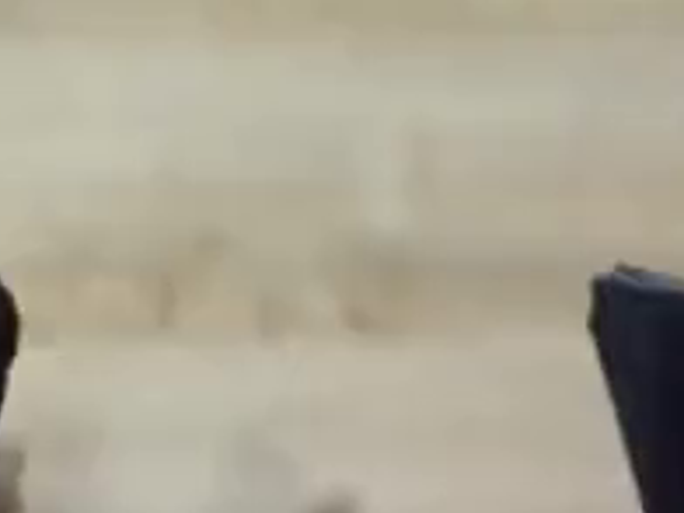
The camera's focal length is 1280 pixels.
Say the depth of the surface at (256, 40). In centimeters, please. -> 51.2 cm
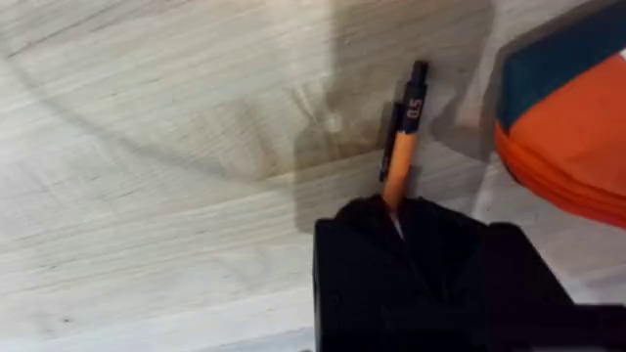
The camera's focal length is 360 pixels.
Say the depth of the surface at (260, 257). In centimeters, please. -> 22.7 cm
